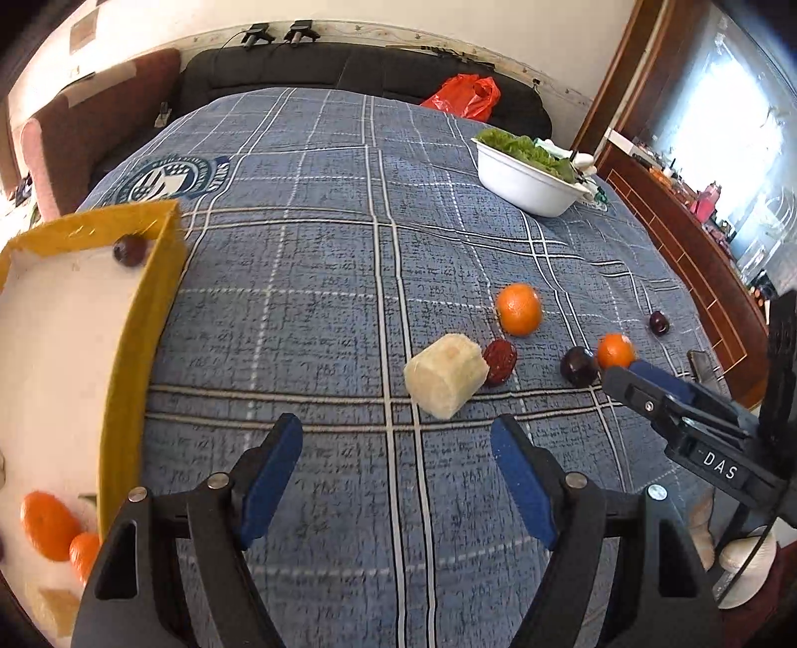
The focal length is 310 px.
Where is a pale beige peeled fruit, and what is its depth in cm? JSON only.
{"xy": [449, 370], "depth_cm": 13.8}
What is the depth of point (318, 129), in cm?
35.5
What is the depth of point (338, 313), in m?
0.183
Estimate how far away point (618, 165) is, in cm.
93.3
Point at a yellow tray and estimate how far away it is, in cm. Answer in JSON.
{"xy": [145, 316], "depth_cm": 12.1}
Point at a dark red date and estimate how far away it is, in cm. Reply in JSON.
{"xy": [499, 354], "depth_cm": 17.3}
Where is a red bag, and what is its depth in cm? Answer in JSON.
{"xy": [466, 95], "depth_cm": 76.6}
